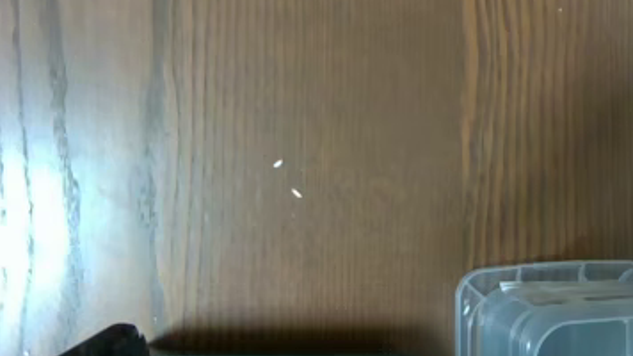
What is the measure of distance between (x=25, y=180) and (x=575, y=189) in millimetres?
346

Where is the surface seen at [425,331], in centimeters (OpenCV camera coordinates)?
(7.2, 10.0, 37.6)

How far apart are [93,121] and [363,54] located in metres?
0.167

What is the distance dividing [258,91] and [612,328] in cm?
28.8

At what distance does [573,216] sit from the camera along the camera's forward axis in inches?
15.05

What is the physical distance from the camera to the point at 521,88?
1.240ft

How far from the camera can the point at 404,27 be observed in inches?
14.60

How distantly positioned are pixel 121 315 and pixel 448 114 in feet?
0.772

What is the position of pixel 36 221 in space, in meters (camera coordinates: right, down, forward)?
(-0.159, 0.024, 0.357)

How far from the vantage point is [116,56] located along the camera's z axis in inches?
14.11

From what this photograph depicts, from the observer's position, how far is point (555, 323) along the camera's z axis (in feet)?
0.969

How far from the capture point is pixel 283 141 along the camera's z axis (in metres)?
0.367

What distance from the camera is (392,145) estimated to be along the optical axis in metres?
0.372

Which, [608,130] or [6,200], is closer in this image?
[6,200]

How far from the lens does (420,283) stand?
1.232ft

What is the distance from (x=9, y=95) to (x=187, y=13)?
0.362ft

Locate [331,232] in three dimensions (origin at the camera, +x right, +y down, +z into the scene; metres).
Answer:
(0.011, 0.034, 0.371)

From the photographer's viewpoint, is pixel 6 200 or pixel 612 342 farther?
pixel 612 342

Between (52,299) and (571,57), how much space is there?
14.28 inches

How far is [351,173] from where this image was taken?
370 millimetres
